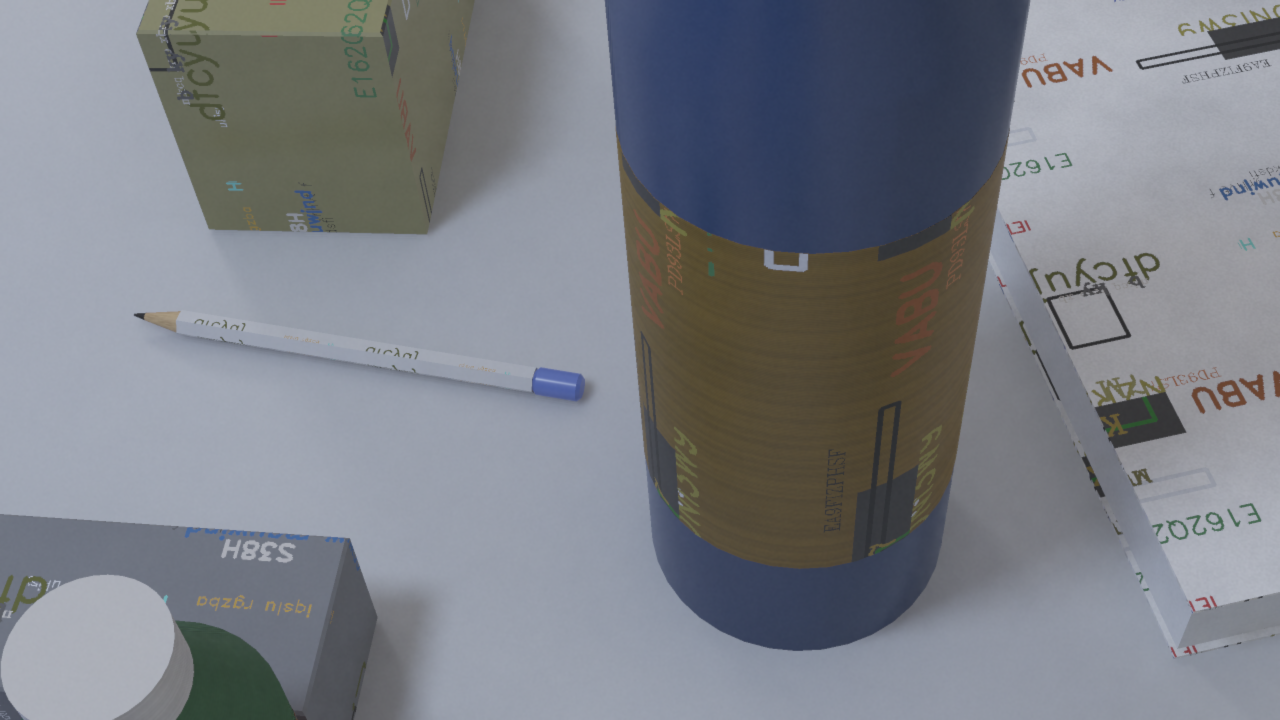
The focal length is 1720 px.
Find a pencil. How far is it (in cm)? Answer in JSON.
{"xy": [373, 353], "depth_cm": 48.4}
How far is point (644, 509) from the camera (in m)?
0.456
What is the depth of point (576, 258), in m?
0.511
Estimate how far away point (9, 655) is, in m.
0.298
